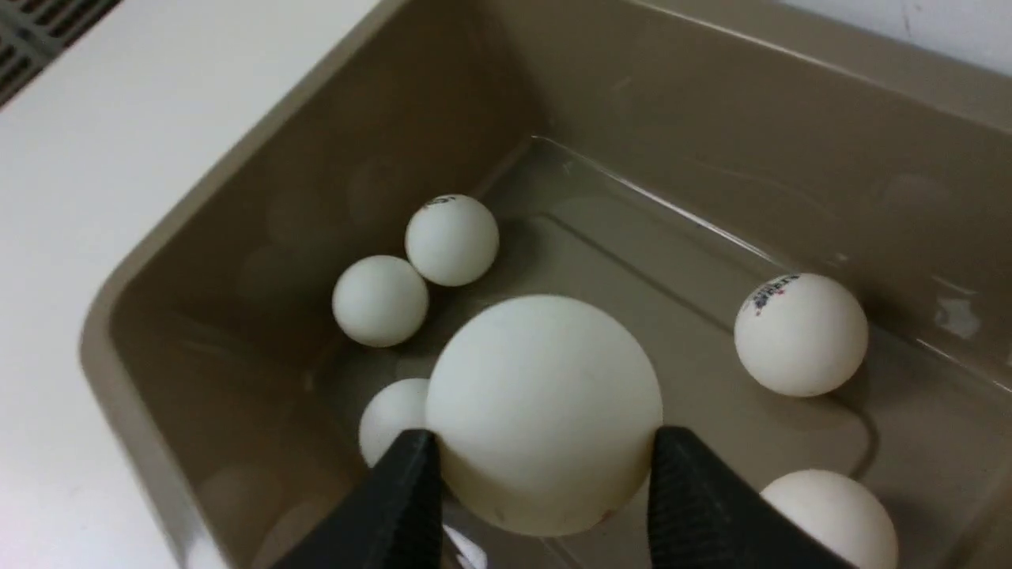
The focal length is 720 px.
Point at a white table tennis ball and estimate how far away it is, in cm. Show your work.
Location: (542, 405)
Edge pixels: (510, 299), (581, 530)
Apparent size = √((581 - 510)² + (530 - 299)²) = 242 px
True size ≈ 3.9 cm
Depth = focal length · true size / apparent size = 720 · 3.9 / 242 = 11.6 cm
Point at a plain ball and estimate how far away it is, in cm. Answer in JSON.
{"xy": [831, 506], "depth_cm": 19.2}
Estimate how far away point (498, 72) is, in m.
0.317
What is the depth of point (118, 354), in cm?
23.9
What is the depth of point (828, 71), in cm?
20.1
